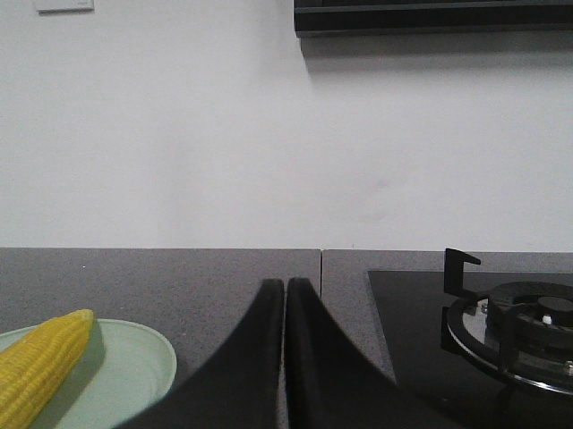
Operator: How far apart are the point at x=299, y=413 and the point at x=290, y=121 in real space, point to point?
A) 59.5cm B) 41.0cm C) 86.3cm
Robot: A) 59.5cm
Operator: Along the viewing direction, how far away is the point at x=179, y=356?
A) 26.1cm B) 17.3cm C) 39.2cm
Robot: C) 39.2cm
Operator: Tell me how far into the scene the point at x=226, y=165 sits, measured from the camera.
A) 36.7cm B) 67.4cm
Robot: B) 67.4cm
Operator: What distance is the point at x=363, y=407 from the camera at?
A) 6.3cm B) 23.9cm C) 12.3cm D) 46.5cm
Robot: A) 6.3cm
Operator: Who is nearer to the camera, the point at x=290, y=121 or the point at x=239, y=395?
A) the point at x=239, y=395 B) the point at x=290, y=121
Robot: A) the point at x=239, y=395
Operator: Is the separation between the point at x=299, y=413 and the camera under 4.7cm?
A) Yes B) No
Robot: B) No
